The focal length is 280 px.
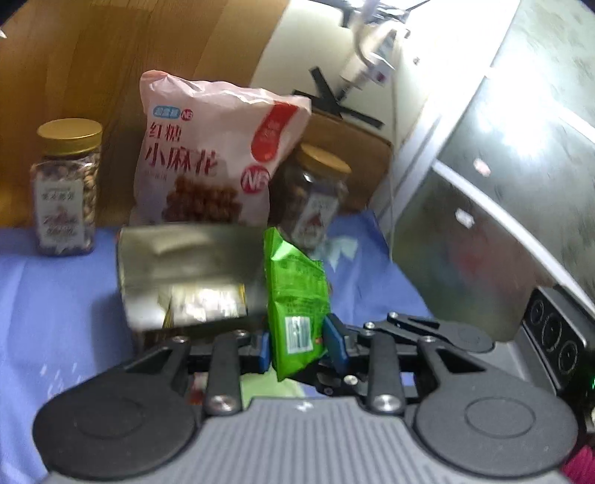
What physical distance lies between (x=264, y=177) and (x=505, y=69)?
57.4 cm

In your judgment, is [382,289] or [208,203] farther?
[382,289]

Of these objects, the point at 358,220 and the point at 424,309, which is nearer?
the point at 424,309

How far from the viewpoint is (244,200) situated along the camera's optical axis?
0.366 metres

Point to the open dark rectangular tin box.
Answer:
(185, 275)

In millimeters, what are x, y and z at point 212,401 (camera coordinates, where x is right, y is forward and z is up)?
(-23, 61, -36)

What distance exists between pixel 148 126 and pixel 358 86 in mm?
322

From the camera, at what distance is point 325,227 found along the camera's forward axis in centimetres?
46.4

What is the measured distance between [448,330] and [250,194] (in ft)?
0.954

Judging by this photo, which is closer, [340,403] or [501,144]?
[340,403]

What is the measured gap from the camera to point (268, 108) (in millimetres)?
322

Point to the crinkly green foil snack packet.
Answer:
[295, 298]

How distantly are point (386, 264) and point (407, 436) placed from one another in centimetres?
51.3

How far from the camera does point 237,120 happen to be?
0.307 metres

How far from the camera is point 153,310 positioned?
175mm

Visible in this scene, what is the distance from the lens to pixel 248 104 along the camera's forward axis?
0.995 feet

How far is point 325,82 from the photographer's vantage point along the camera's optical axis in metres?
0.389

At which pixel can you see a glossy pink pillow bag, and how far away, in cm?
(211, 159), 31.3 cm

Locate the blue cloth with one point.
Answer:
(55, 298)

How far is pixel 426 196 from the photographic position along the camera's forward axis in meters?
0.575

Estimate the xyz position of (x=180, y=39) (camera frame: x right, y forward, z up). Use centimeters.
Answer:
(-15.3, 23.9, 26.8)
